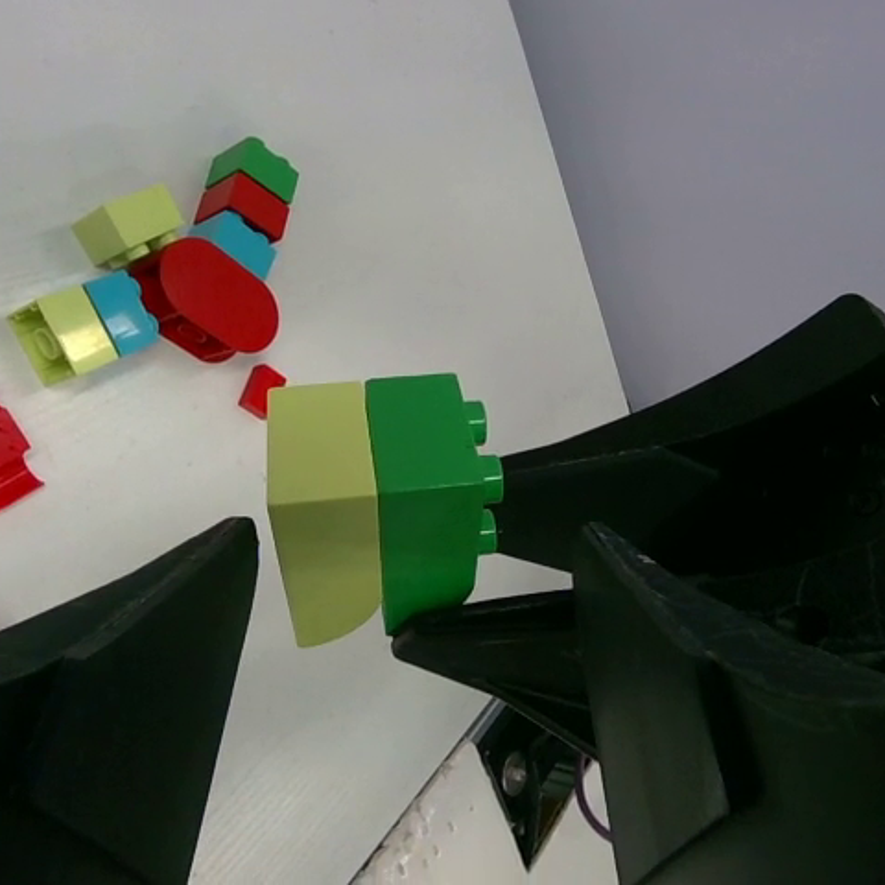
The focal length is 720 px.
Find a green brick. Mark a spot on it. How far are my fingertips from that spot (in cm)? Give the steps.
Where the fingertips would meet: at (410, 536), depth ≈ 14.9 cm
Green brick: at (437, 483), depth ≈ 12.7 cm
Forward = object depth − fingertip depth = 12.7 − 14.9 = -2.2 cm
Right of the fingertips ≈ 0.6 cm
Down from the fingertips ≈ -1.2 cm
Total distance = √(forward² + right² + down²) = √((-2.2)² + 0.6² + (-1.2)²) = 2.6 cm
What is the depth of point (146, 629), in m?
0.095
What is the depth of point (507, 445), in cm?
53.4
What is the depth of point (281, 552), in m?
0.132
